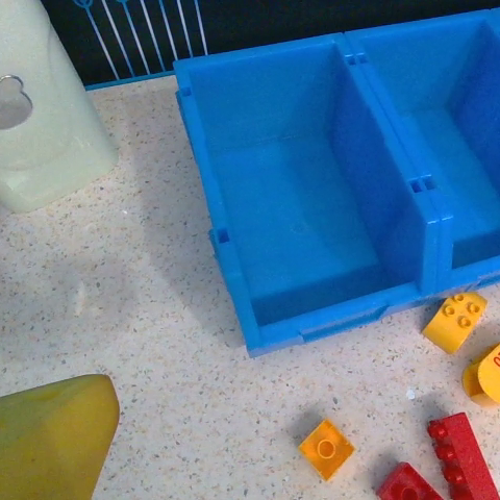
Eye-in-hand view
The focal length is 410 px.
(1) If the image is given a quarter turn counterclockwise, would the beige bottle @ 45,145 end up above or below the orange square lego @ 325,448?
Solution: Below.
(2) To guard the orange square lego @ 325,448 against a sideways collision with the beige bottle @ 45,145, on which side of the orange square lego @ 325,448 should a bumper go, left or right?
Solution: Left.
